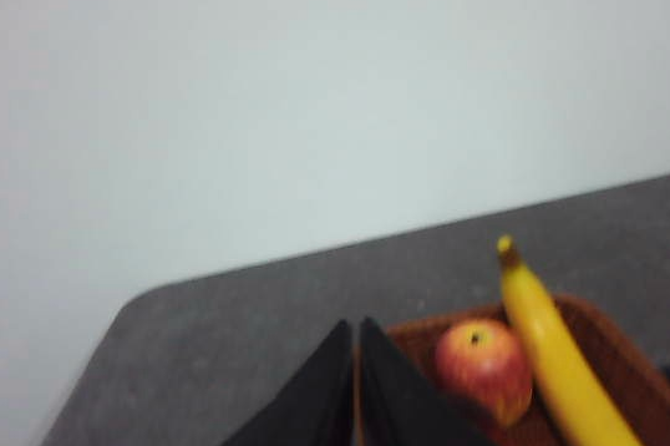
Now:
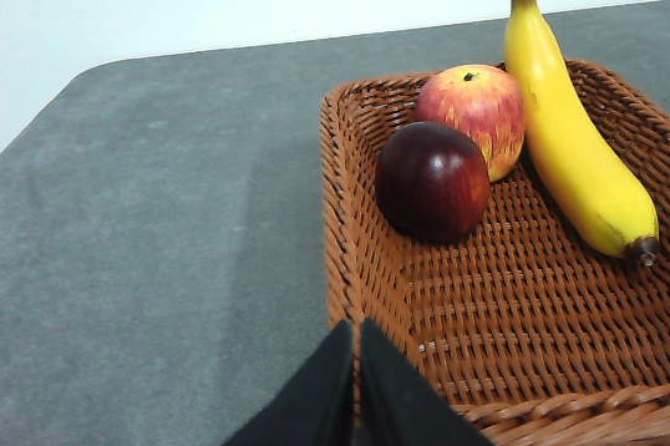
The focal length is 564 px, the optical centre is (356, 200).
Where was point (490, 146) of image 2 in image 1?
[503, 403]
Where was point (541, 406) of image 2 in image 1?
out of view
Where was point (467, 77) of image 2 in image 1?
[474, 339]
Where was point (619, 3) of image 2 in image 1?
[600, 187]
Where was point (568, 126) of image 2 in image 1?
[568, 377]
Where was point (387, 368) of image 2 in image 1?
on the gripper
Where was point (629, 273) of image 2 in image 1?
out of view
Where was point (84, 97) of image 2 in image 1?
[130, 334]
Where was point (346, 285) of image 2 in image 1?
out of view
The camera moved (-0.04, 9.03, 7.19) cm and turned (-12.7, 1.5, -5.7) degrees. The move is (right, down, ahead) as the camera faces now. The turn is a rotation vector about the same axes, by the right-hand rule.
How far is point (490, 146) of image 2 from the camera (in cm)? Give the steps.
Same point in image 1: (503, 403)
Lens distortion: small
Corrected for the turn = (503, 403) rotated by (12.7, -1.5, 5.7) degrees = (466, 281)
Disparity in y = 281 - 146 = 135 px
Pixels from centre = 281 - 200 = 81 px
Depth = (focal length * move down - pixels from centre * move ahead) / disparity = (564 * 9.03 - 81 * 7.19) / 135 = (5092.92 - 582.39) / 135 = 4510.53 / 135 = 33.4 cm
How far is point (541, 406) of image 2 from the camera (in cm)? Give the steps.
Same point in image 1: out of view, so can't triangulate
Depth: about 17.2 cm
